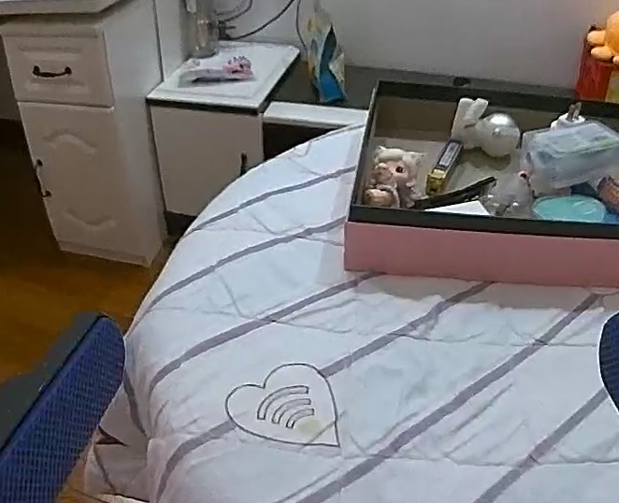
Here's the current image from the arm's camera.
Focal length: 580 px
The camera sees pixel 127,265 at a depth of 1518 millimeters.
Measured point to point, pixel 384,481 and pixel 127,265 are 1332 millimeters apart.
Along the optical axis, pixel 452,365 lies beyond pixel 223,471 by 54 millimeters.
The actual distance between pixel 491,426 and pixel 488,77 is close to 1368 millimeters.
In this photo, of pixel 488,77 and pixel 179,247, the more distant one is pixel 488,77.
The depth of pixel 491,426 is 321 millimeters.
